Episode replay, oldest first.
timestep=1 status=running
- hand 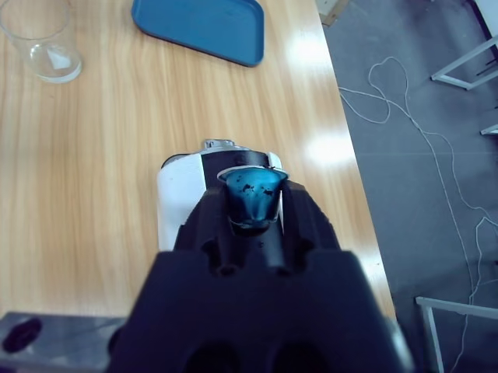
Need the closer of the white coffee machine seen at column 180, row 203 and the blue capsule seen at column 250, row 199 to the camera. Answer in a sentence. Pretty sure it's the blue capsule.
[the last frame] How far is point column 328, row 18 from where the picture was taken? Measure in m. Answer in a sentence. It's roughly 1.181 metres from the lens.
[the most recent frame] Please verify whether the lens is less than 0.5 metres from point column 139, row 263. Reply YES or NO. YES
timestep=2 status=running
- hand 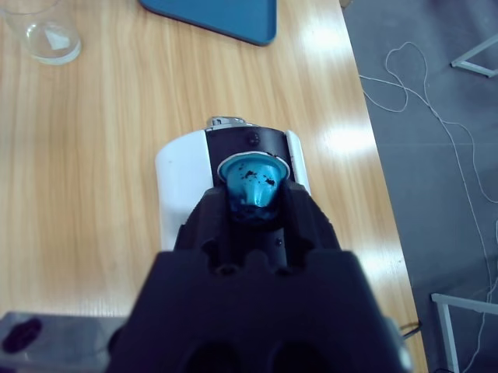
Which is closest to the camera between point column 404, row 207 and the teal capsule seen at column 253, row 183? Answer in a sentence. It looks like the teal capsule seen at column 253, row 183 is nearer.
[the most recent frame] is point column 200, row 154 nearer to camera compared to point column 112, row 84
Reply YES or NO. YES
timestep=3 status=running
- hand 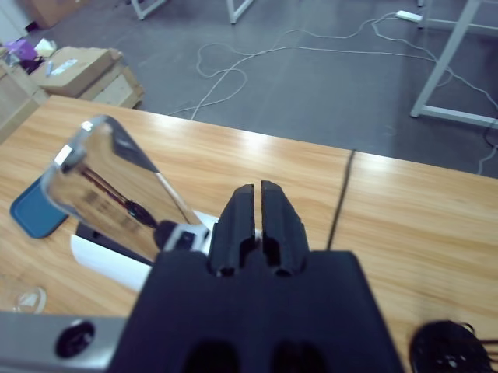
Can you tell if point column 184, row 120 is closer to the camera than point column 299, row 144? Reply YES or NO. NO
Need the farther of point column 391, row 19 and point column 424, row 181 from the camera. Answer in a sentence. The more distant is point column 391, row 19.
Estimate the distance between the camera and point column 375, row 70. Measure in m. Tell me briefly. Roughly 1.845 metres.
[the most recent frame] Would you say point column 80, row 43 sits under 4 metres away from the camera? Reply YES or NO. YES
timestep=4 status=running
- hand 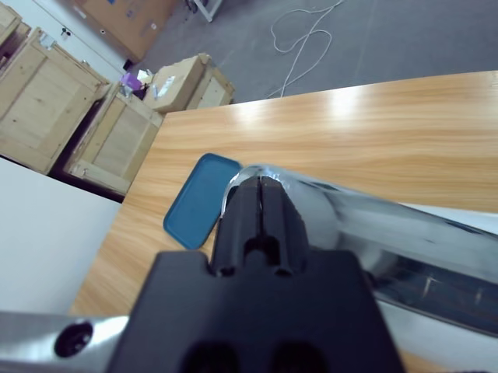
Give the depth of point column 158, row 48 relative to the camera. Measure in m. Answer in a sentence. It's 3.593 metres away.
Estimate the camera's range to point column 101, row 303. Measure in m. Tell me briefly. 0.630 metres.
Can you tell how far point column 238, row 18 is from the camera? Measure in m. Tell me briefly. Roughly 2.575 metres.
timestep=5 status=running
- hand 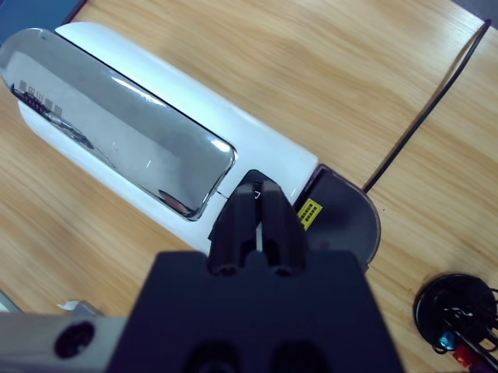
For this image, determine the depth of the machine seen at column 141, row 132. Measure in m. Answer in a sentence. It's roughly 0.131 metres from the lens.
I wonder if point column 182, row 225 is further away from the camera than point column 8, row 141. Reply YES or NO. NO
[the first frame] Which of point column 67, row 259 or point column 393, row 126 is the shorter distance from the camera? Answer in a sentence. Point column 67, row 259 is nearer.
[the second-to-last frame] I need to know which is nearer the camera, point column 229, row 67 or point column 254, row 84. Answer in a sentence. That's point column 254, row 84.
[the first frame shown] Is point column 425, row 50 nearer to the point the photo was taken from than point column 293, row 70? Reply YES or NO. NO
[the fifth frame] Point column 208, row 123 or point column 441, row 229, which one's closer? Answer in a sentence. Point column 208, row 123 is in front.
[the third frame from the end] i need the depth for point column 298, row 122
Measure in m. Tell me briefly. About 1.641 metres.
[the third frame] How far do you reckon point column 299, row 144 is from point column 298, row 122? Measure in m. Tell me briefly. Just about 1.173 metres.
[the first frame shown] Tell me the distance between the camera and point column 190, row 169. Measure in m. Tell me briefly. 0.152 metres from the camera.
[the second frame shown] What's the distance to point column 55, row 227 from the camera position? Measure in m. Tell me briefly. Depth: 0.267 metres.
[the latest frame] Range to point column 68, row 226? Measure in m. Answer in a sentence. It's about 0.392 metres away.
